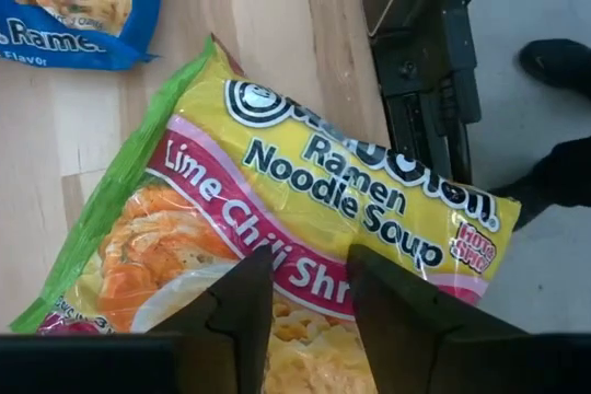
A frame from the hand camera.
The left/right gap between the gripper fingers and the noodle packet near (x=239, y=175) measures 23 mm to the left.
